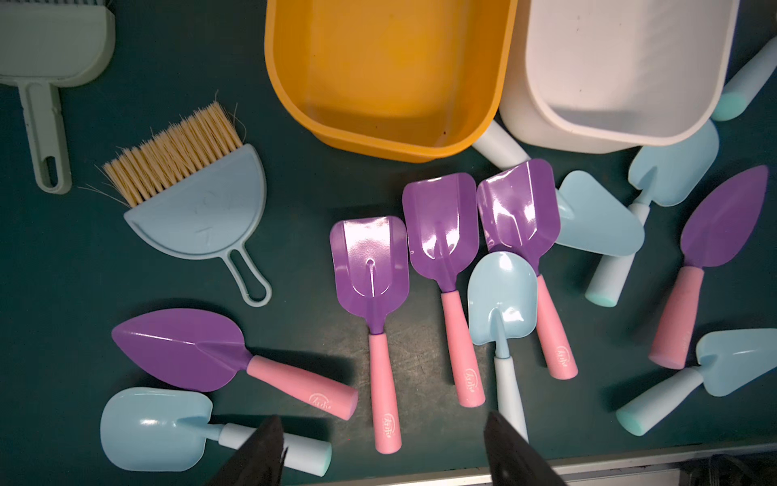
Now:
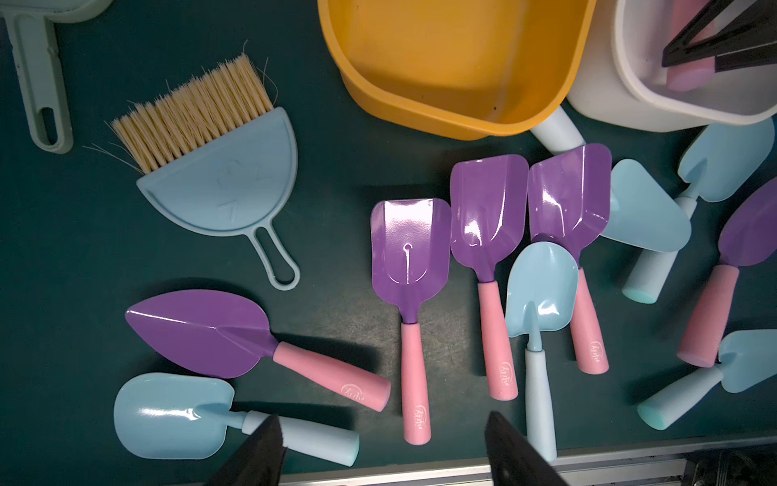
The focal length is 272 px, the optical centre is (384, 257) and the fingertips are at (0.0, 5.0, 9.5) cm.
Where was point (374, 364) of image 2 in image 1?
[346, 375]
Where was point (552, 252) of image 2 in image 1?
[510, 261]
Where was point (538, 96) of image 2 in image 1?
[474, 121]
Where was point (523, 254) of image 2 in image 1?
[480, 264]
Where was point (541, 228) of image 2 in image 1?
[499, 239]
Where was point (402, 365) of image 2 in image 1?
[371, 375]
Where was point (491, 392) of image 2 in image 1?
[459, 399]
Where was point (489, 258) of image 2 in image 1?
[450, 269]
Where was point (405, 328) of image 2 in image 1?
[372, 339]
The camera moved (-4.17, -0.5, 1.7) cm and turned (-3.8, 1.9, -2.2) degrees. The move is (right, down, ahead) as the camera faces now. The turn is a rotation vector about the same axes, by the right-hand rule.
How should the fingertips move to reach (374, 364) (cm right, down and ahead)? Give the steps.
Same point in image 1: (346, 375)
Lens distortion: small
With the camera's turn undone = (346, 375) rotated by (3.8, -1.9, 2.2) degrees = (334, 353)
Shift in x = 334 − 374 = -40 px
Pixels from centre = 334 − 384 = -50 px
Depth = (focal length × move right − pixels from centre × move ahead) / shift = (272 × (-4.17) − (-50) × 1.7) / (-40) = (-1134.24 − (-85)) / (-40) = -1049.24 / (-40) = 26.2 cm
Right of the camera ≈ -1.0 cm
Down from the camera ≈ 9.6 cm
Offset = (right, down, depth) − fingertips = (-1.0, 9.6, 26.2) − (0.0, 5.0, 9.5) = (-1.0, 4.6, 16.7) cm
If I closed now, would that point be between the fingertips? no
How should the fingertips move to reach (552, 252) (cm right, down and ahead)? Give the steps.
Same point in image 1: (510, 261)
Lens distortion: small
With the camera's turn undone = (510, 261) rotated by (3.8, -1.9, 2.2) degrees = (499, 248)
Shift in x = 499 − 552 = -53 px
Pixels from centre = 499 − 384 = 115 px
Depth = (focal length × move right − pixels from centre × move ahead) / shift = (272 × (-4.17) − 115 × 1.7) / (-53) = (-1134.24 − 195.5) / (-53) = -1329.74 / (-53) = 25.1 cm
Right of the camera = (x − centre x) × depth / focal length = (552 − 384) × 25.1 / 272 = 15.5 cm
Down from the camera = (y − centre y) × depth / focal length = (252 − 257) × 25.1 / 272 = -0.5 cm
Offset = (right, down, depth) − fingertips = (15.5, -0.5, 25.1) − (0.0, 5.0, 9.5) = (15.5, -5.5, 15.6) cm
If I closed now, would that point be between the fingertips? no
